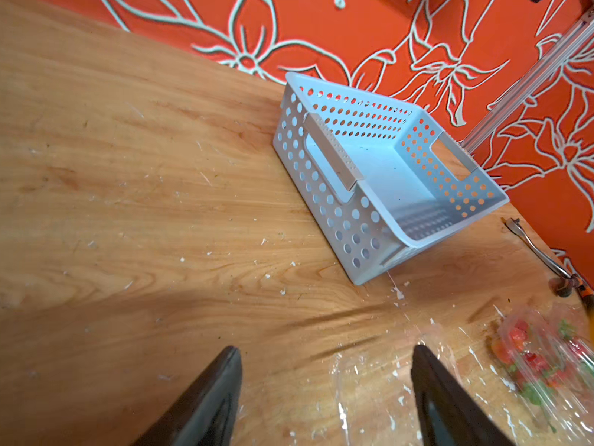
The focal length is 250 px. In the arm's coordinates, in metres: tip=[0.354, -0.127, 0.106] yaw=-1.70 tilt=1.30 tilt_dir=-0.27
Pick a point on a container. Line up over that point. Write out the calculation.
Container: at (348, 124)
Where the gripper would land: (260, 407)
Gap right in the image ≈ 0.056 m
Gap up in the image ≈ 0.307 m
Image right, in the arm's axes = (cos(yaw), sin(yaw)) = (cos(-1.70), sin(-1.70)) = (-0.129, -0.992)
Image up, in the arm's axes = (-sin(yaw), cos(yaw)) = (0.992, -0.129)
Move = gap right × image right + gap up × image up = 0.056 × (-0.129, -0.992) + 0.307 × (0.992, -0.129) = (0.297, -0.095) m
Target = tip + move = (0.354, -0.127) + (0.297, -0.095) = (0.651, -0.222) m
Distance to move = √(0.297² + (-0.095)²) = 0.312 m
Already lined up (within 0.02 m)? 0.312 ≥ 0.02, so no
